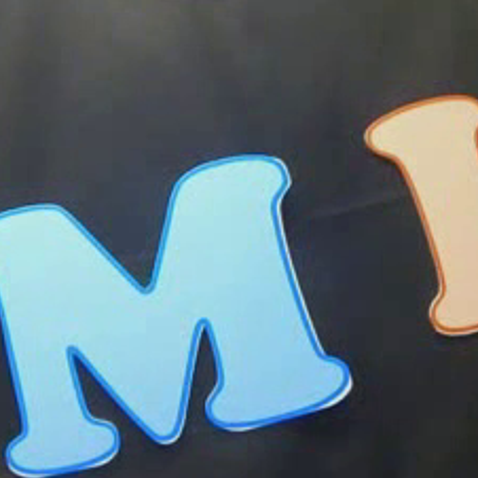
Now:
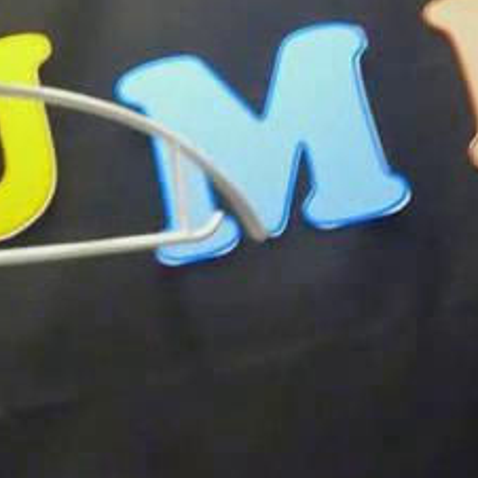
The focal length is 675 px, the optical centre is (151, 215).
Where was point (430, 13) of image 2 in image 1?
[373, 136]
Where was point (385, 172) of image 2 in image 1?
[317, 353]
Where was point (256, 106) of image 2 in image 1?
[141, 272]
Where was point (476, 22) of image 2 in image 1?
[433, 144]
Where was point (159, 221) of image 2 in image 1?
[13, 422]
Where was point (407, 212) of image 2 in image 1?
[347, 405]
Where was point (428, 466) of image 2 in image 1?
out of view
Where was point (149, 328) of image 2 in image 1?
out of view
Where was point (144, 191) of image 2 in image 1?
out of view
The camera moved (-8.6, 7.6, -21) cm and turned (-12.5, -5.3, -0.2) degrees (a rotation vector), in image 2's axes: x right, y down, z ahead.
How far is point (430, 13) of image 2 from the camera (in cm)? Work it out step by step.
In image 1: (373, 136)
Lens distortion: too large to triangulate
Depth by eye: about 85.4 cm
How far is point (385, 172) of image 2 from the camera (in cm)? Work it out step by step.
In image 1: (317, 353)
Lens distortion: too large to triangulate
Depth by eye: about 85.6 cm
